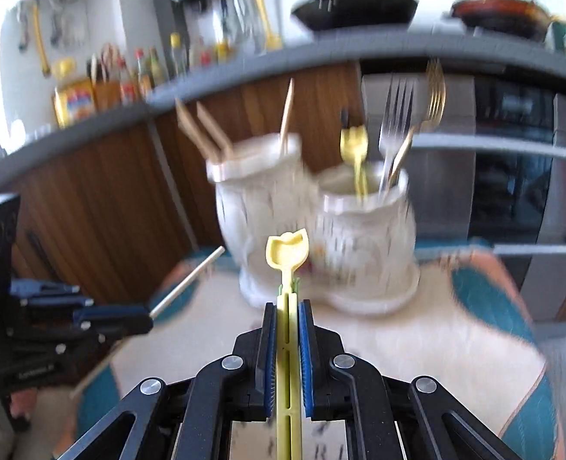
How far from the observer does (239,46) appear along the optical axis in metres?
0.869

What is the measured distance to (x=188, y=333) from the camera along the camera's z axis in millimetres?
258

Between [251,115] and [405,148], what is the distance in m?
0.362

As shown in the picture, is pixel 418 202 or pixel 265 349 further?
pixel 418 202

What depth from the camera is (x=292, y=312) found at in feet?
0.386

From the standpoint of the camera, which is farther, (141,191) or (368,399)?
(141,191)

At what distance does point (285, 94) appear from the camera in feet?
1.438

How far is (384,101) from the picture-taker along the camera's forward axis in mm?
389

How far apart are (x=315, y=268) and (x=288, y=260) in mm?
77

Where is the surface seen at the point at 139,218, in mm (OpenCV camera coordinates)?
(-321, -28, 538)

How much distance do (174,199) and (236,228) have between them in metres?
0.499

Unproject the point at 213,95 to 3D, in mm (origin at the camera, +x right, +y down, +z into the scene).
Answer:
(-140, -273, 477)

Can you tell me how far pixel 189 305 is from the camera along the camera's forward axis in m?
0.295

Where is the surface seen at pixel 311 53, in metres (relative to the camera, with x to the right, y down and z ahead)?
(0.044, -0.287, 0.361)

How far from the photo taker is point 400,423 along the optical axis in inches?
2.33

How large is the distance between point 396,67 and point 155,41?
1.020 metres

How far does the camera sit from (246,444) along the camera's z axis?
14.5 centimetres

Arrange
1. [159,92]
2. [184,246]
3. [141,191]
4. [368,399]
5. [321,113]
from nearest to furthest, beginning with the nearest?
[368,399], [321,113], [159,92], [141,191], [184,246]

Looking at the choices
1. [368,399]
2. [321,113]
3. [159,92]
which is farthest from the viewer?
[159,92]

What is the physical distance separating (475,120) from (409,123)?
0.949 feet

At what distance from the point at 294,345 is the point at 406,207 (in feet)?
0.466

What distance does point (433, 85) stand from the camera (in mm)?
173
